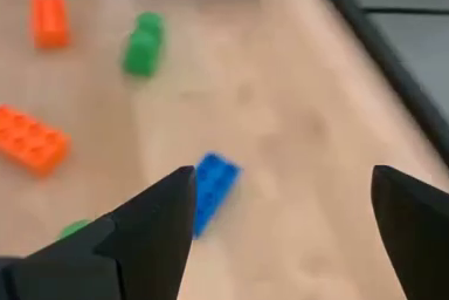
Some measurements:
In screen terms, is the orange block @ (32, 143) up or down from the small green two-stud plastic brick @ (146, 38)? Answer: Down
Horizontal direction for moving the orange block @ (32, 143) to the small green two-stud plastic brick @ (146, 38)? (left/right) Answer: Right
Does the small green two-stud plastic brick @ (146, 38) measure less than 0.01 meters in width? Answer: No
